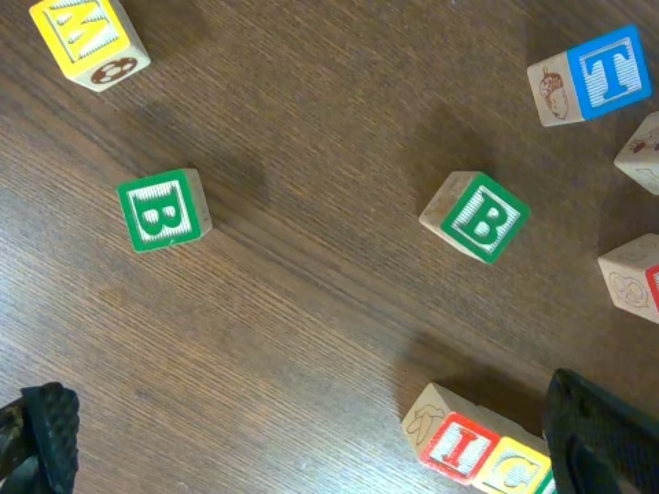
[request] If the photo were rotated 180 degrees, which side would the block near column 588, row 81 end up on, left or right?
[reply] left
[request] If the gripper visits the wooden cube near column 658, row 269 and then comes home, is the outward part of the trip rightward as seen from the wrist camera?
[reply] yes
